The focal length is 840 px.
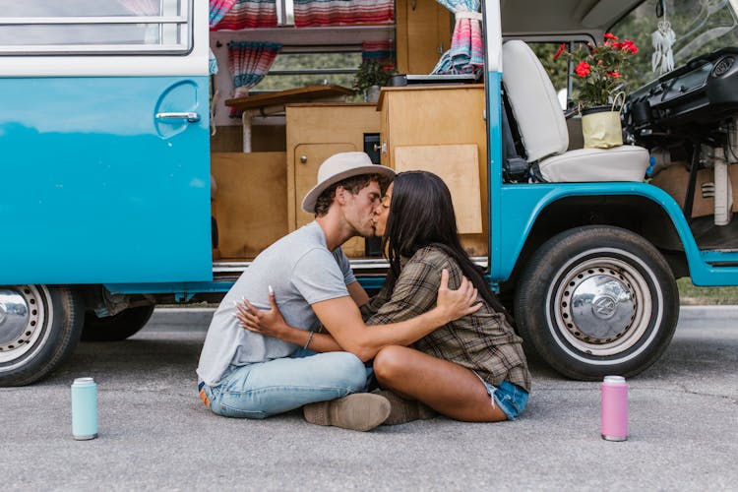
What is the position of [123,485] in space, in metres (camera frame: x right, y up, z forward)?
(-0.81, -0.79, 2.76)

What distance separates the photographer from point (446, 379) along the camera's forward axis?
137 inches

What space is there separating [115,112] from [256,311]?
5.16 feet

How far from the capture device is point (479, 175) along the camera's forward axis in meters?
4.73

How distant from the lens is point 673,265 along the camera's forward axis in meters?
5.05

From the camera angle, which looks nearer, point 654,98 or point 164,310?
point 654,98

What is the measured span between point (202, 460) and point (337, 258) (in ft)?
4.41

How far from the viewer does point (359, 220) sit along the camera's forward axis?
3.78 meters

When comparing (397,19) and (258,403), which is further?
(397,19)

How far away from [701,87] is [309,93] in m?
2.98

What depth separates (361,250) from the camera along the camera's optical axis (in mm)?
5633

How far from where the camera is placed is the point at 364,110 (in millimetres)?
5910

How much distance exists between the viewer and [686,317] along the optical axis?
302 inches

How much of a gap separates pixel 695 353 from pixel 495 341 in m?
2.84

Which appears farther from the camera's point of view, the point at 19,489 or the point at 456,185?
the point at 456,185

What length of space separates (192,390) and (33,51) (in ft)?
6.56

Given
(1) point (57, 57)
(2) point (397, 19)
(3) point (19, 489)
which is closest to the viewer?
(3) point (19, 489)

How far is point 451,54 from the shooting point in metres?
5.23

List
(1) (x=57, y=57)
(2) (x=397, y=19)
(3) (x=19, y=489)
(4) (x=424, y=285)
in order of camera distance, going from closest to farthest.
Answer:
(3) (x=19, y=489), (4) (x=424, y=285), (1) (x=57, y=57), (2) (x=397, y=19)

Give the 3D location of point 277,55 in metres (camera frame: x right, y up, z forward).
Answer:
(-0.78, 1.63, 7.17)

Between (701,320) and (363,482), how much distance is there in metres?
5.74

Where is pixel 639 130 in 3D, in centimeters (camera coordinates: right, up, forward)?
(175, 75, 541)

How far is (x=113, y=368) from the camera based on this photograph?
5.27 m
